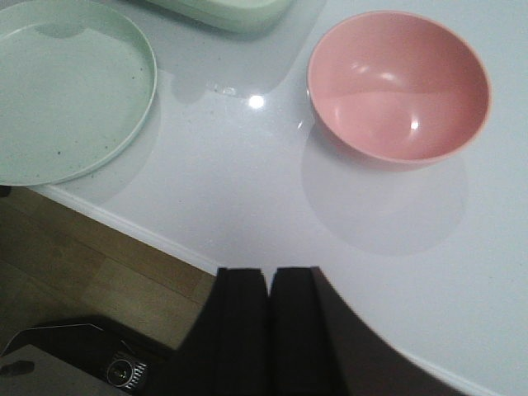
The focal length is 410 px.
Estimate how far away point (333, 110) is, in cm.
34.5
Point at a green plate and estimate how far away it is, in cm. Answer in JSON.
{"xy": [77, 63], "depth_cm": 36.3}
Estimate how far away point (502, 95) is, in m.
0.366
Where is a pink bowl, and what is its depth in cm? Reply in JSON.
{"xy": [398, 87], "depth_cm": 35.5}
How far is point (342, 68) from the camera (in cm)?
34.9
